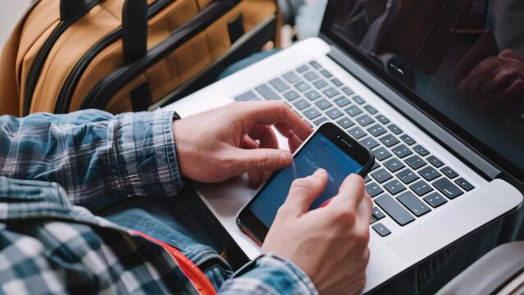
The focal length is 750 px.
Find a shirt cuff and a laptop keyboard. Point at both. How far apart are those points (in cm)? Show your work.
Shirt cuff: at (147, 154), depth ≈ 77.1 cm
Laptop keyboard: at (389, 142), depth ≈ 80.3 cm
Gap in the image plane ≈ 25.4 cm
Depth gap = 80.3 − 77.1 = 3.2 cm
Total distance = √(gap in the image plane² + depth gap²) = √(25.4² + 3.2²) = 25.6 cm
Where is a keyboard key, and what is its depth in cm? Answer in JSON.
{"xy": [394, 210], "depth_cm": 74.5}
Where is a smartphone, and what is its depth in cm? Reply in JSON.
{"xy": [303, 165], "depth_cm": 75.1}
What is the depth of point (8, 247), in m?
0.65
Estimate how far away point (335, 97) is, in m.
0.86
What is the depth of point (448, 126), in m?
0.80
